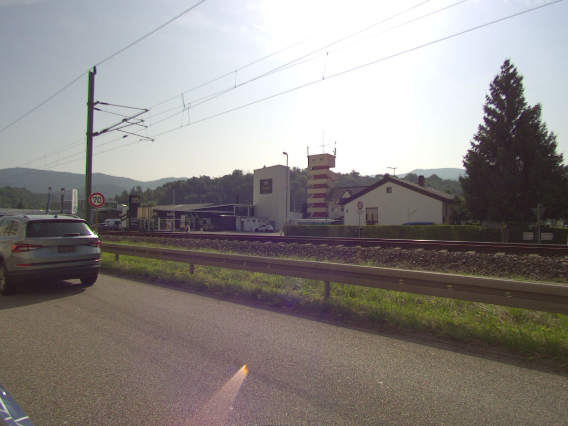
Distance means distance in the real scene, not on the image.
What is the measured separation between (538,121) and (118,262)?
30.0 metres

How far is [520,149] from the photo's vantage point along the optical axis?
25.6 meters

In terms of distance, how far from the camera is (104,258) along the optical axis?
6.09m

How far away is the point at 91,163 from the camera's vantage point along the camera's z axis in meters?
19.7

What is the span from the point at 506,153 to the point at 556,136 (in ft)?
13.2

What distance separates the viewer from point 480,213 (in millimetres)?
26770

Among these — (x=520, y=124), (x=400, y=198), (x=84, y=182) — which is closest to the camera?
(x=84, y=182)

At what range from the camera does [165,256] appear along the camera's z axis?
9125 millimetres

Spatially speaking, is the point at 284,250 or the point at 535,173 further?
the point at 535,173

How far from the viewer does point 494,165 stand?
2814 cm

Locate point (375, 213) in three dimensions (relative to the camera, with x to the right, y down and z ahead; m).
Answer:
(8.58, 0.01, 33.64)

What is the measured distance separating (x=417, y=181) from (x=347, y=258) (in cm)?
3123

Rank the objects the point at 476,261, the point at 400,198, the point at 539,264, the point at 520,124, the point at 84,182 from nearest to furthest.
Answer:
the point at 539,264 → the point at 476,261 → the point at 84,182 → the point at 520,124 → the point at 400,198

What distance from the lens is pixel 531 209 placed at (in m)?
25.5

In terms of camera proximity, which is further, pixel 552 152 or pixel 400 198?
pixel 400 198

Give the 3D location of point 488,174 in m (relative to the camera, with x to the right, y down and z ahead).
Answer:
(14.71, -2.68, 26.00)

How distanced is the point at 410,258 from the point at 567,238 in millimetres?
21756

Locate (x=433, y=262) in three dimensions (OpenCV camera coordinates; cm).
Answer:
(363, 117, 874)

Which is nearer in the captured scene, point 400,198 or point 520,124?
point 520,124

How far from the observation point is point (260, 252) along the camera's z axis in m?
12.3

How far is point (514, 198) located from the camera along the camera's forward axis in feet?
83.4

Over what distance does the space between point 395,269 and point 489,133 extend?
23.2 metres

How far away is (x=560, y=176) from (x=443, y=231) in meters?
10.5
